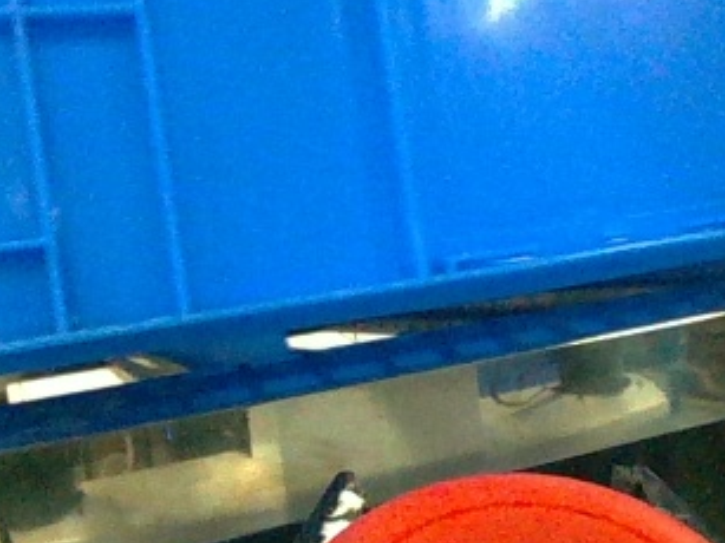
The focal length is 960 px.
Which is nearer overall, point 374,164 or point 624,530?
point 624,530

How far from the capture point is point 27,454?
0.24 metres

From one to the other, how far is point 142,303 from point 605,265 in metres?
0.13

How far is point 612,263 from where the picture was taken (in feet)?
0.88

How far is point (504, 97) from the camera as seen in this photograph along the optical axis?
26.9 cm

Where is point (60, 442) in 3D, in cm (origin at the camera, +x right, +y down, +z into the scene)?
(-7.7, 4.4, 24.7)

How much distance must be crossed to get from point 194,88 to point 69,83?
30 mm

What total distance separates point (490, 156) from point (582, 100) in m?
0.04

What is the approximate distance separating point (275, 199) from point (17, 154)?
0.06 meters

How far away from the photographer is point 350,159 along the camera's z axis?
25.4 cm

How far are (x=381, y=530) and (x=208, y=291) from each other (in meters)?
0.18

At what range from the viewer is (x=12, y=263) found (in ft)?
0.74

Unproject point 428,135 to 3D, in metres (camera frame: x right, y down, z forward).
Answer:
(0.018, -0.037, 0.260)

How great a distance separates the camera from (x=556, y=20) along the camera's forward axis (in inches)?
10.84

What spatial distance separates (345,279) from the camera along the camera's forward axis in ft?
0.82

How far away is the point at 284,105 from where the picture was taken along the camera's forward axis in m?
0.25

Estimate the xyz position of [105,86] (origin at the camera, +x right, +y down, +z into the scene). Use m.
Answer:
(-0.062, -0.045, 0.234)

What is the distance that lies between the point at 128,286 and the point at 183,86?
0.172ft

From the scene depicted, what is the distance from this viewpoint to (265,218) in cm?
24.7
